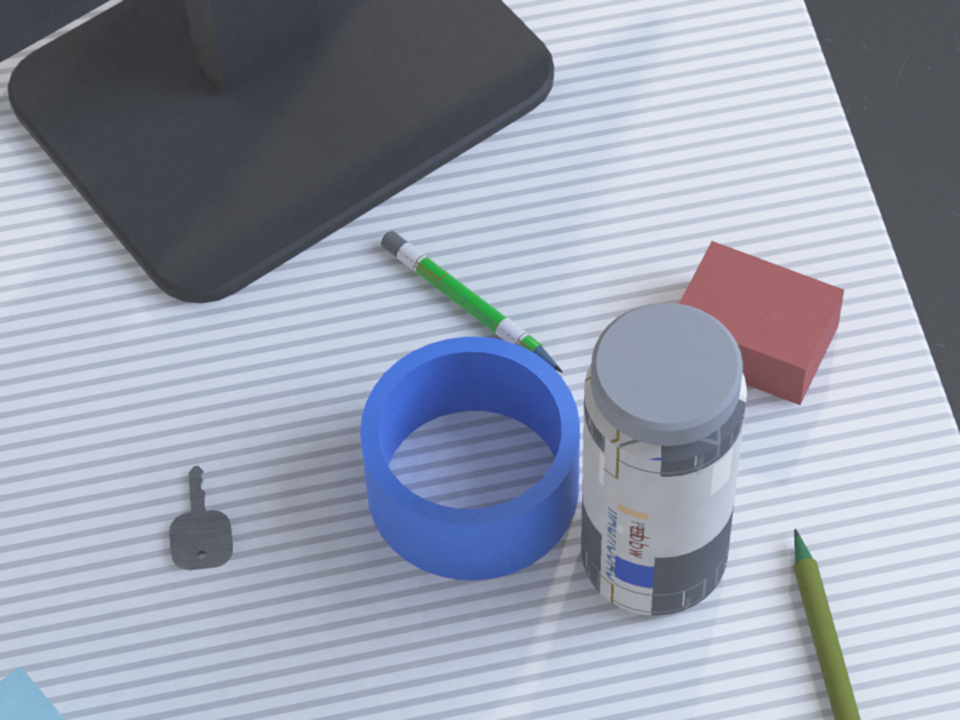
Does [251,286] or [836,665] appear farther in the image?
[251,286]

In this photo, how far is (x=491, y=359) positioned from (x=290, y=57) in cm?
21.6

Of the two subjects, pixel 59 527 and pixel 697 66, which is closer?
pixel 59 527

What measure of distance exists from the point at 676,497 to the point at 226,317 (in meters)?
0.267

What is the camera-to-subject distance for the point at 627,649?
1127 millimetres

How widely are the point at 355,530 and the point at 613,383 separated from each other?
18.7 centimetres

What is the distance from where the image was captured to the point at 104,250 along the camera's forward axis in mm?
1240

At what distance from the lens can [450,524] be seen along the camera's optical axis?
1106 mm

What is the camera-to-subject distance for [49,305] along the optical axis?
48.22 inches

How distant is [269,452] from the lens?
46.50 inches

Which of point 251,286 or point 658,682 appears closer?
point 658,682

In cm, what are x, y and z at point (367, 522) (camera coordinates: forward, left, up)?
(116.1, 4.8, -6.9)

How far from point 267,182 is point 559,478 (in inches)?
8.87

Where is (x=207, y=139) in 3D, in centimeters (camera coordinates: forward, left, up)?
(126.0, 12.6, 10.2)

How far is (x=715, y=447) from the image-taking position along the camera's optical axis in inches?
40.32

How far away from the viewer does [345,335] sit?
3.979ft

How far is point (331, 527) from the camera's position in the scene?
3.808 ft

